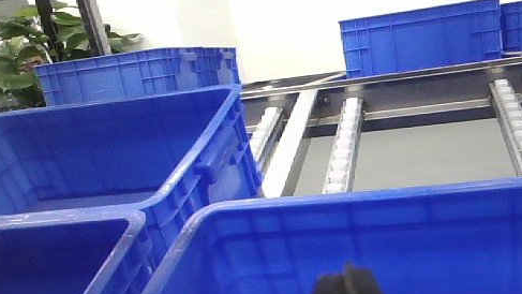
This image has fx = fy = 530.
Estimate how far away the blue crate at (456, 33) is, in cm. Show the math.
Physical size ≈ 42.3 cm
Edges: (344, 49), (499, 27)
Size in pixels = √((499 − 344)² + (49 − 27)²) = 157 px
Depth = focal length × physical size / size in pixels = 530 × 42.3 / 157 = 142.8 cm
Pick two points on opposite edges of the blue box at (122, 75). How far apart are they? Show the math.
Physical size ≈ 66.2 cm
Edges: (42, 87), (234, 60)
Size in pixels = √((234 − 42)² + (87 − 60)²) = 194 px
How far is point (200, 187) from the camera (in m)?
0.615
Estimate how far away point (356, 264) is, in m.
0.498
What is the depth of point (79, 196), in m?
0.905
